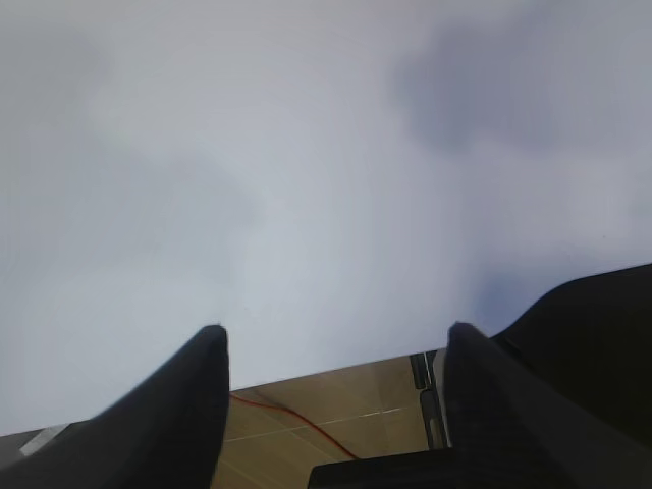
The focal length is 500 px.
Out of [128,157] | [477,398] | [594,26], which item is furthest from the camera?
[128,157]

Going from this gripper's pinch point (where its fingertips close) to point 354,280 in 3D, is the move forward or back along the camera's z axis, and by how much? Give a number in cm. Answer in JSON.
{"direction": "forward", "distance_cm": 17.8}

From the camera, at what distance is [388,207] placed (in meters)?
0.293

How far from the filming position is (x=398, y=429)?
46.32 inches

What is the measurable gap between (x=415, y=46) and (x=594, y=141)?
11.2cm

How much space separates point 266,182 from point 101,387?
169mm

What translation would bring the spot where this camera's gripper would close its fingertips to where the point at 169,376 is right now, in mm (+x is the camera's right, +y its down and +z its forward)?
(-31, -5, -29)

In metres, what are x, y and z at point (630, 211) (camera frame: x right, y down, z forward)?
(0.168, -0.009, 0.279)

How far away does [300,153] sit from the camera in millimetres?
296

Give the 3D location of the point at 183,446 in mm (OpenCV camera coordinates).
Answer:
(-25, 39, 89)

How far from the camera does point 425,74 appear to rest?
0.935ft

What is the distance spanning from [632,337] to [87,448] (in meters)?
0.291

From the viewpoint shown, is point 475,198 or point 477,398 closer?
point 477,398

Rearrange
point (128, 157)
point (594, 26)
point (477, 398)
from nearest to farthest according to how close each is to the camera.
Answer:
1. point (477, 398)
2. point (594, 26)
3. point (128, 157)

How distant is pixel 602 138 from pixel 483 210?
0.074 m

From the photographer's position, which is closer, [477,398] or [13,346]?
[477,398]

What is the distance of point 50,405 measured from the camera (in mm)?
326

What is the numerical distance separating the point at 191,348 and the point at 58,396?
0.278m

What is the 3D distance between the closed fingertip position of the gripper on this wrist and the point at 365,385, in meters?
1.113

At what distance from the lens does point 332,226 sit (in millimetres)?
297

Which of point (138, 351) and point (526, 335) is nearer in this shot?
point (526, 335)

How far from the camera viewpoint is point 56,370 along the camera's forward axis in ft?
1.063

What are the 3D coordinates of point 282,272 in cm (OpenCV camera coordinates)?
(-2.7, 2.7, 30.3)

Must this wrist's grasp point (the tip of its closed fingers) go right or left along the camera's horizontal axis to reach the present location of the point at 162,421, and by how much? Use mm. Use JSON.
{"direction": "left", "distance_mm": 28}

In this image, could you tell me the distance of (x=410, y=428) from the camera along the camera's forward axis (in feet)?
3.846

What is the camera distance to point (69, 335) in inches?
12.64

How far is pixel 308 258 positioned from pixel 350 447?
1031 mm
